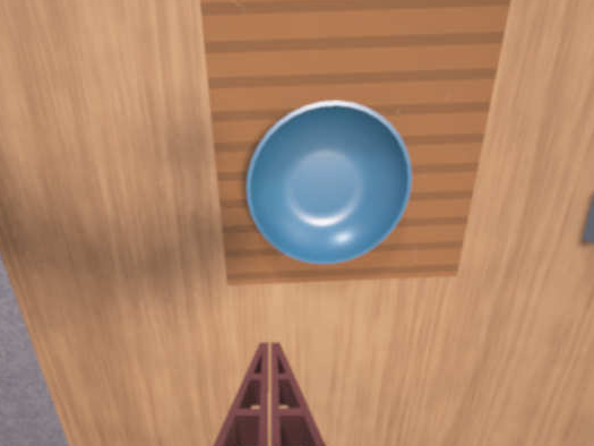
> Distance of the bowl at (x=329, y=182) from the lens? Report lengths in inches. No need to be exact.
11 in
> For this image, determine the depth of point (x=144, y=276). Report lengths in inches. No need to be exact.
12 in
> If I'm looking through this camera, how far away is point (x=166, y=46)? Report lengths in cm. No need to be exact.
24 cm
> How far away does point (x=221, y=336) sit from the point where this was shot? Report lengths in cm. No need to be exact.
33 cm
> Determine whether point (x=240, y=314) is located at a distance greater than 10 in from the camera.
yes
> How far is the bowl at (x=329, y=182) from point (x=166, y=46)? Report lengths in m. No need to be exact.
0.17 m
